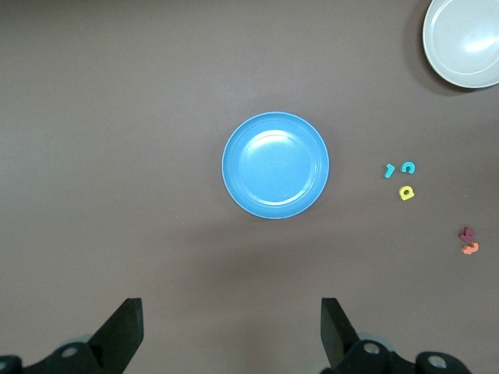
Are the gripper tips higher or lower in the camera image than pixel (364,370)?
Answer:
Higher.
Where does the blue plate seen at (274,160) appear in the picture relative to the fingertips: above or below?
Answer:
Above.
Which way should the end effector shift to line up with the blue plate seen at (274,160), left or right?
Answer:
Right.
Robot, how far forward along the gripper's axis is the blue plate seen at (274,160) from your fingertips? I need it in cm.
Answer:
41.6 centimetres.
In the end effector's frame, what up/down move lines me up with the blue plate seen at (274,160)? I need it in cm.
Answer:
Up: 8.3 centimetres.
